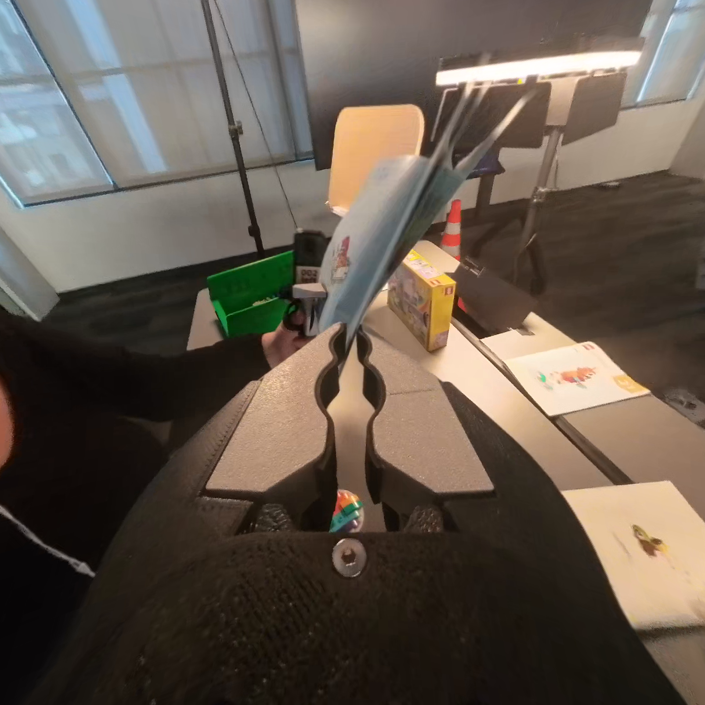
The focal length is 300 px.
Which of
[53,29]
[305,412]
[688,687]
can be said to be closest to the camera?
[305,412]

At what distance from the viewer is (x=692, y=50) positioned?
300.0cm

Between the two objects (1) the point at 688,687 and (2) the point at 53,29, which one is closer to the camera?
(1) the point at 688,687

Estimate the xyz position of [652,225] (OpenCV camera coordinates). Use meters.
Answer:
(2.742, -1.162, 2.702)

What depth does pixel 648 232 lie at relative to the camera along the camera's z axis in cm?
258.2

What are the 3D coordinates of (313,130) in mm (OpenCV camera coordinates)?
(-183, -1040, 1386)

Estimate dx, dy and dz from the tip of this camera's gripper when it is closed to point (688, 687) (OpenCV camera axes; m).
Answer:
(0.280, 0.293, 0.093)

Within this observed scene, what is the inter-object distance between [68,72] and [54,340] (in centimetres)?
301.0

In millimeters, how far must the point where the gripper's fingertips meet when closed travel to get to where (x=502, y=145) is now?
468

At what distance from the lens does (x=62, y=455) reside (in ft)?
1.031

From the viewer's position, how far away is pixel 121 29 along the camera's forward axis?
1990mm

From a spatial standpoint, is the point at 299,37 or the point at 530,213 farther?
the point at 299,37

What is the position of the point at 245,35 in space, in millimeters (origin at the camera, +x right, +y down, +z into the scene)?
(-783, -2316, 2163)

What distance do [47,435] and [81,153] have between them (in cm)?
310.8

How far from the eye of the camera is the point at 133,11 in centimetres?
195.9

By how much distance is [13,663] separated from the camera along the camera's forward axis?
24.7 centimetres

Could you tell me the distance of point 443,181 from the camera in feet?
0.361

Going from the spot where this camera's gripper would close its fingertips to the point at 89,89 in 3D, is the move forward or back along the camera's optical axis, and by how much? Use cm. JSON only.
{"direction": "forward", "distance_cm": 195.5}

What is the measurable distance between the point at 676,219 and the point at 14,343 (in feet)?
14.143

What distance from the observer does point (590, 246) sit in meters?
2.512

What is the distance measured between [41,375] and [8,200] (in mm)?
3279

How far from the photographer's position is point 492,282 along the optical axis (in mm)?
683

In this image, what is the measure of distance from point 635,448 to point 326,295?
46.4 cm

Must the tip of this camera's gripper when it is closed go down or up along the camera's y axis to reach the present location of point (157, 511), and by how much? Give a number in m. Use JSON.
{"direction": "down", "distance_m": 0.046}

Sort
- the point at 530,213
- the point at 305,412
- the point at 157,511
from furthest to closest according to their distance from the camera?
the point at 530,213
the point at 305,412
the point at 157,511

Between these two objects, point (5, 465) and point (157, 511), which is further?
point (5, 465)

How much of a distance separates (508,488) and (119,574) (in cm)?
7.6
